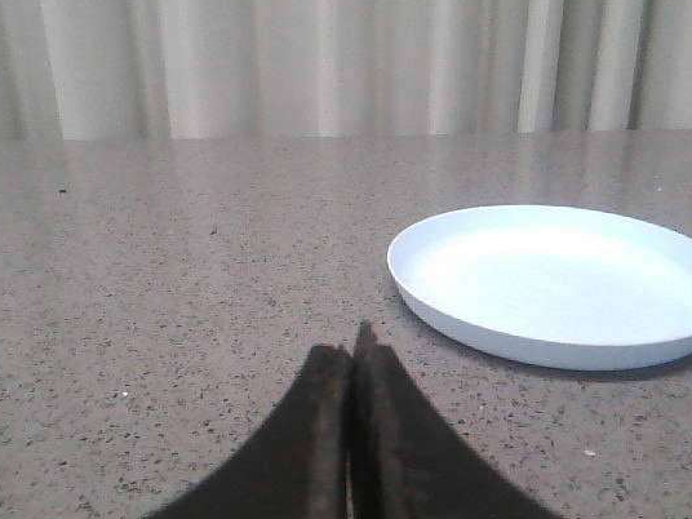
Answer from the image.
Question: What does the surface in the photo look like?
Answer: It is a flat, brownish-grey surface with fine light and dark speckles, like granite.

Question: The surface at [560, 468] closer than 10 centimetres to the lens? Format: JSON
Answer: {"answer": false}

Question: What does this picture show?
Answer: An empty, pale round plate sits on the right side of a speckled brownish-grey surface, with a dark, blurry pointed gripper at the bottom and a pale vertically folded or panelled backdrop behind.

